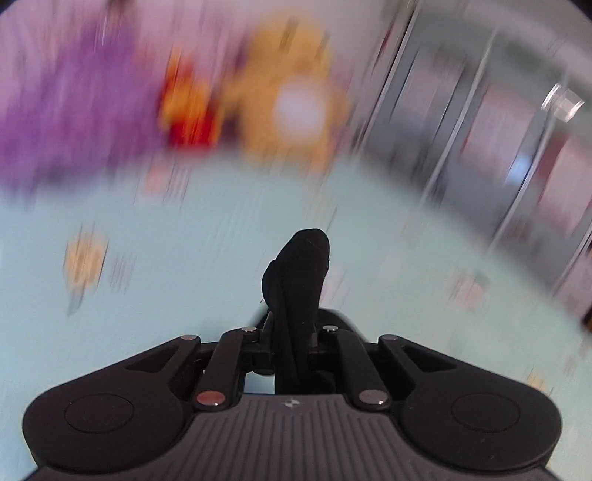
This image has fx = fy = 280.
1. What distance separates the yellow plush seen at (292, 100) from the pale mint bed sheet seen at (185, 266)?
Roughly 0.710 m.
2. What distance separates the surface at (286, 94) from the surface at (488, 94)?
Roughly 1.632 m.
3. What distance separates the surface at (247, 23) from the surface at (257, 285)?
Roughly 0.953 m.
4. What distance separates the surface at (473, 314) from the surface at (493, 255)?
Roughly 0.670 m.
